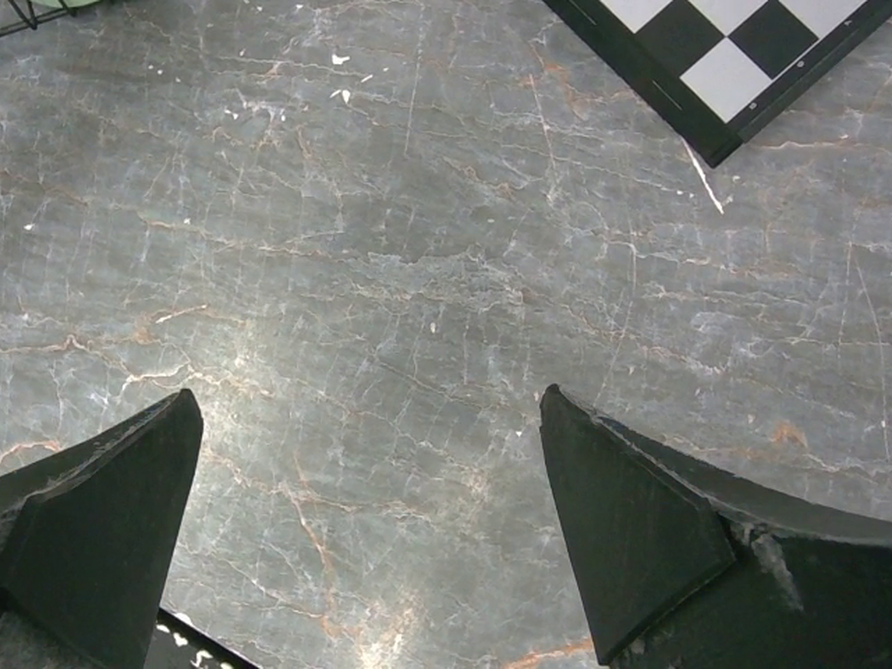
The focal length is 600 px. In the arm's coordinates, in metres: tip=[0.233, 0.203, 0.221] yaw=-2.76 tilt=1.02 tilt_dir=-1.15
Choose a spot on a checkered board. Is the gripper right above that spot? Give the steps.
Checkered board: pixel (719, 59)
Spot straight below the gripper: (397, 412)
Error right in the picture ~ 0.181 m
Error up in the picture ~ 0.194 m
Picture right, in the arm's axes = (cos(yaw), sin(yaw)) = (cos(-2.76), sin(-2.76)) = (-0.928, -0.372)
Picture up, in the arm's axes = (-sin(yaw), cos(yaw)) = (0.372, -0.928)
Move = error right * picture right + error up * picture up = 0.181 * (-0.928, -0.372) + 0.194 * (0.372, -0.928) = (-0.096, -0.247) m
Goal = tip + move = (0.233, 0.203) + (-0.096, -0.247) = (0.137, -0.044) m
Distance to move = sqrt((-0.096)**2 + (-0.247)**2) = 0.265 m
Lined up (within 0.02 m)? 0.265 >= 0.02, so no
